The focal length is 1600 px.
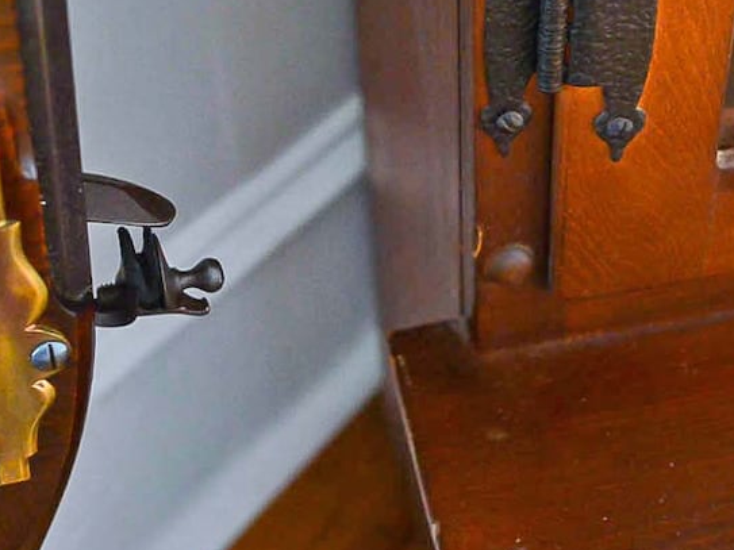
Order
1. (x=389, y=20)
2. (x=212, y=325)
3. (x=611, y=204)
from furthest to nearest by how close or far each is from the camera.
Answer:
(x=212, y=325) → (x=389, y=20) → (x=611, y=204)

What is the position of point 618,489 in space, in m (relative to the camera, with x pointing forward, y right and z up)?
(0.63, 0.10, -0.08)

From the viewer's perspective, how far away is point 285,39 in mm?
923

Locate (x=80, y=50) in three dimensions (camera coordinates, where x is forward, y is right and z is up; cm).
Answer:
(77, -14, 11)

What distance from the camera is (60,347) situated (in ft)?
1.59

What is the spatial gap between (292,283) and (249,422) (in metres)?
0.10

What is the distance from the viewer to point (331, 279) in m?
1.06

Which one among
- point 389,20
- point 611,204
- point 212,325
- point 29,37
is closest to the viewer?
point 29,37

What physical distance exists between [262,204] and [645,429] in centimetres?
36

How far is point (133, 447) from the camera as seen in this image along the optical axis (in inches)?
37.0

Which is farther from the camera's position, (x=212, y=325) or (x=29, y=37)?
(x=212, y=325)

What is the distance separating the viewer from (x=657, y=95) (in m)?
0.56

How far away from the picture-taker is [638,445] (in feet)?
2.11

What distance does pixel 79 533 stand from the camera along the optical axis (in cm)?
93

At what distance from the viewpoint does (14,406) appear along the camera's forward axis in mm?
495

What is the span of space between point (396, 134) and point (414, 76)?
0.35ft

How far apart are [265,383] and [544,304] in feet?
1.35

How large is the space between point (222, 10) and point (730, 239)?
35 cm

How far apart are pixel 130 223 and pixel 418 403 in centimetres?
20

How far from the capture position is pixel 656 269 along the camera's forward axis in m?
0.63

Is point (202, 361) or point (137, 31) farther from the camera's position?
point (202, 361)

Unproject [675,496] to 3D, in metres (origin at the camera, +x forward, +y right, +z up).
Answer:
(0.62, 0.12, -0.09)
